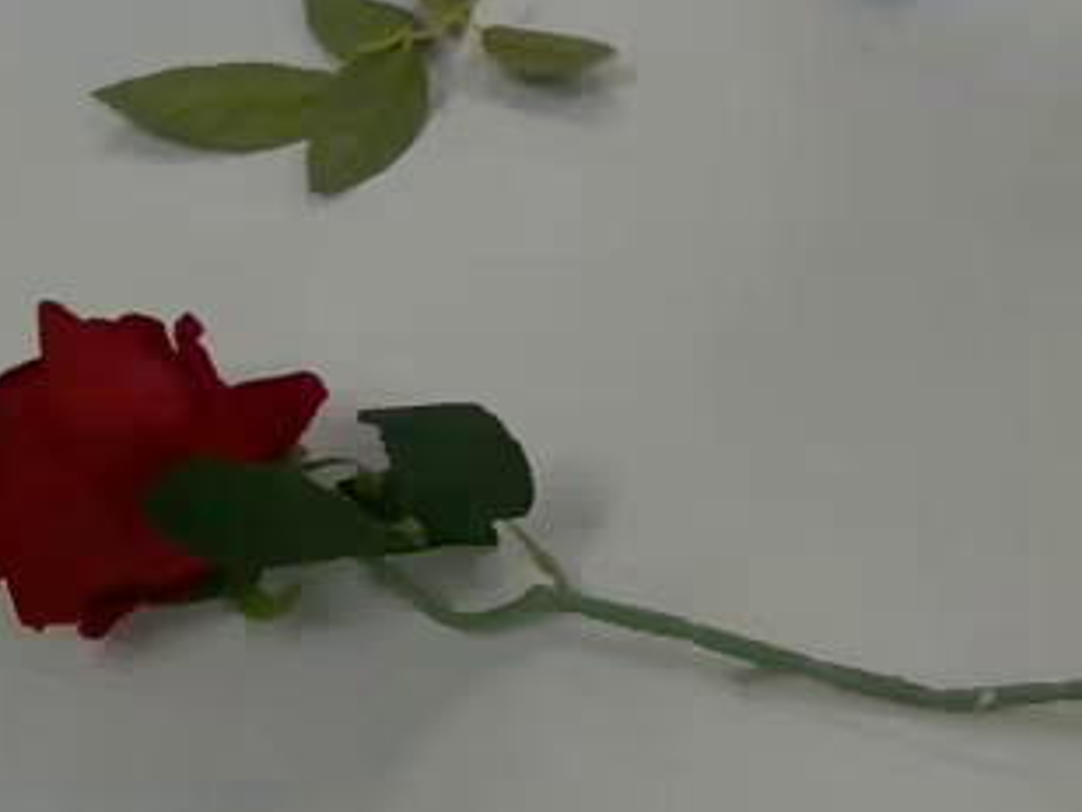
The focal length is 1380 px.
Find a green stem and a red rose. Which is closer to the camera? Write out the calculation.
Green stem: pixel (555, 600), depth ≈ 36.1 cm
Red rose: pixel (50, 481), depth ≈ 30.4 cm
Comparison: 30.4 < 36.1
Answer: red rose
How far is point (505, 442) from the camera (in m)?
0.342
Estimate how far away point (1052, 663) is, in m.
0.370
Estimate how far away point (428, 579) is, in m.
0.364
